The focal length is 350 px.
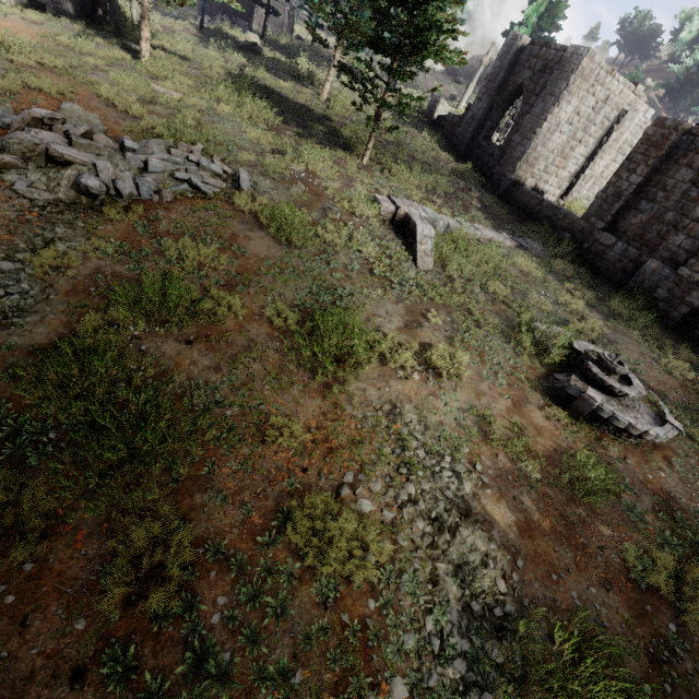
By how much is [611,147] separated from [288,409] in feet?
81.3

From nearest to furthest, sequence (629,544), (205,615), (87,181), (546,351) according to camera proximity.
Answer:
(205,615)
(629,544)
(87,181)
(546,351)

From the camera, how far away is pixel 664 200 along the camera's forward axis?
13.8 metres

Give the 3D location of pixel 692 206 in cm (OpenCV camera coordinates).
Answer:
(1280, -531, 1302)

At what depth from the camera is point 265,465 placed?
558cm

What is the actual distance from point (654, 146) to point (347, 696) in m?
19.9

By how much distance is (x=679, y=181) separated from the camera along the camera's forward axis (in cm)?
1344

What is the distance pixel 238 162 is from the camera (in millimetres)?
11961

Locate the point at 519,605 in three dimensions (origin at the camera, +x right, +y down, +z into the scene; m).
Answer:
(2.48, 3.75, 5.11)

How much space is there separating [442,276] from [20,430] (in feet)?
35.7

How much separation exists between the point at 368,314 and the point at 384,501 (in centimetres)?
484

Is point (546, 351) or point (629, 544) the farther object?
point (546, 351)

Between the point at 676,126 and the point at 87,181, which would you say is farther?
the point at 676,126

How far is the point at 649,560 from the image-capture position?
6086 mm

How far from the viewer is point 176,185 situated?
9.55 metres

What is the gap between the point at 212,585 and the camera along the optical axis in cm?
435

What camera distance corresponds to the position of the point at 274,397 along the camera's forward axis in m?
6.54

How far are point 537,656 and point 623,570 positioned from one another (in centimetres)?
245

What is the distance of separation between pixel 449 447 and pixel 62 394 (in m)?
6.37

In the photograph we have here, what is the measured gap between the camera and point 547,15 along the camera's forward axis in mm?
28781

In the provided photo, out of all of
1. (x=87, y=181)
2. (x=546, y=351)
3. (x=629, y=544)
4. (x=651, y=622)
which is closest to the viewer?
(x=651, y=622)

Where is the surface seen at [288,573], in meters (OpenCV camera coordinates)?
(-0.80, 2.98, 4.64)
